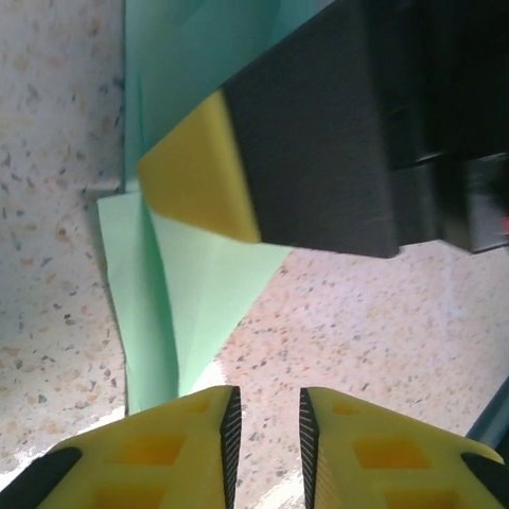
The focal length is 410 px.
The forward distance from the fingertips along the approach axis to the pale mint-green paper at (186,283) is 2.3 inches.
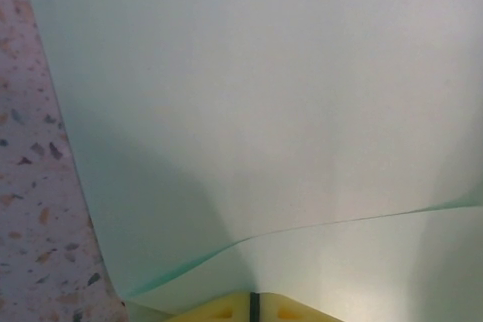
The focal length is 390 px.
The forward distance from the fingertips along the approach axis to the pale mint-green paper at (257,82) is 0.5 inches.
